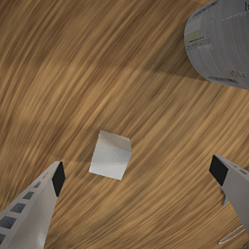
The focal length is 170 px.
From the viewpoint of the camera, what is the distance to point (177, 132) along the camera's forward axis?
0.505ft

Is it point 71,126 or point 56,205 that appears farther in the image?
point 56,205

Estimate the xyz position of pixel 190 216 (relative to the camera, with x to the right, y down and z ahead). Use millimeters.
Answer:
(94, 127, 196)

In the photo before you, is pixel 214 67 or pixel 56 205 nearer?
pixel 214 67

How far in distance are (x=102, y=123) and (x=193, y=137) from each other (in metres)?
0.090

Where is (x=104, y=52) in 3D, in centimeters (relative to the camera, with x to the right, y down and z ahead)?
(-1.6, -6.0, 12.8)

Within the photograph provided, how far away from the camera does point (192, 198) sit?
183 mm

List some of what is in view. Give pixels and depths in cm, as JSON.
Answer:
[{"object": "can", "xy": [234, 43], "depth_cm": 6.6}, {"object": "block", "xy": [111, 155], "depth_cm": 12.6}]

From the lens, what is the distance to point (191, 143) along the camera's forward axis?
0.159 metres

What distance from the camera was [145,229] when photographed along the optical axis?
197 millimetres

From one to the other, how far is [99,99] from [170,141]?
77 mm

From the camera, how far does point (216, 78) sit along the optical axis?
11.2 centimetres

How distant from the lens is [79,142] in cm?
15.1

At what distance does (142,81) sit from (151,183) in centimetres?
10.7

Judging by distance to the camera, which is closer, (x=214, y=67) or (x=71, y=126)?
(x=214, y=67)

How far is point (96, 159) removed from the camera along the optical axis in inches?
4.99

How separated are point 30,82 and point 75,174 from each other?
0.102 metres

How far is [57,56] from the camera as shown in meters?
0.126
